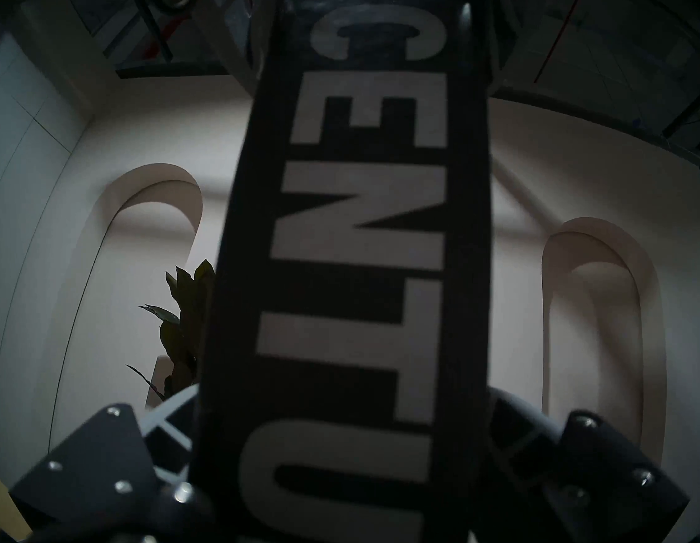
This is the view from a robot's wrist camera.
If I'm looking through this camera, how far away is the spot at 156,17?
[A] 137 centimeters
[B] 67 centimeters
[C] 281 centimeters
C
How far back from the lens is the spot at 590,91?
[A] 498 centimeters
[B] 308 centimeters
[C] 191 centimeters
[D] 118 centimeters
B
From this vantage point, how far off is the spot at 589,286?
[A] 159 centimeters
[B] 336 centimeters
A
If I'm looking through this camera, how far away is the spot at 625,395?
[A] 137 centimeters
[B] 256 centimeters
A
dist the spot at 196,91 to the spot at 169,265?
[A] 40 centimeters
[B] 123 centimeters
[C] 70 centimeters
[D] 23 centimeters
B
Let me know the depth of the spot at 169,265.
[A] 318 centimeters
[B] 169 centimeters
B
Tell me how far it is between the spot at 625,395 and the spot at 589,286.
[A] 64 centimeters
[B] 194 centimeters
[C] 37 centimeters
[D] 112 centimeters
A
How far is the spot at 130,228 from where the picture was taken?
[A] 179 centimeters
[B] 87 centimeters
A
